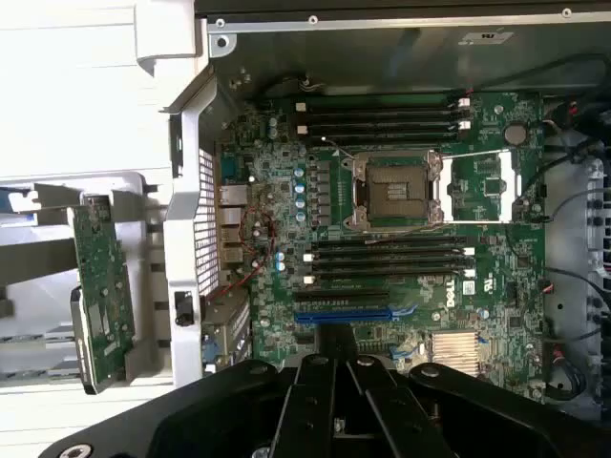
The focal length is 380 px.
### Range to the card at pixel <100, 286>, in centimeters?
The depth is 32.0 cm.

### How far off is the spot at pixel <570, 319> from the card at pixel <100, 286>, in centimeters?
It's about 43.9 cm.

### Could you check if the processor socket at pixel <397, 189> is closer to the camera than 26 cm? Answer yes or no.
no

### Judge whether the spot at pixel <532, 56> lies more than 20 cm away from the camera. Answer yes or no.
yes

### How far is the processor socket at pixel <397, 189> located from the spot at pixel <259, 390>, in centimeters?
Somewhere around 28.9 cm.

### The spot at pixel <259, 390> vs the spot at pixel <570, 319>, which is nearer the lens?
The nearer one is the spot at pixel <259, 390>.

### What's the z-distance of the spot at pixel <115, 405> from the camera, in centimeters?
38.8 cm, roughly.

